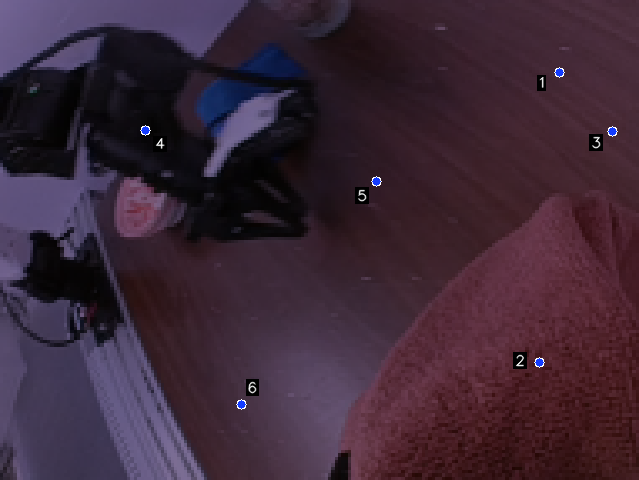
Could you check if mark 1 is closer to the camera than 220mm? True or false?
false
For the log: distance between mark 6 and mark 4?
283mm
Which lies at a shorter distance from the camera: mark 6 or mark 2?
mark 2
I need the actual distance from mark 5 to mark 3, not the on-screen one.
219mm
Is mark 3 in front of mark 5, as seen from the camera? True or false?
true
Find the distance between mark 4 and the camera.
328mm
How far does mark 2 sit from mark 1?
366mm
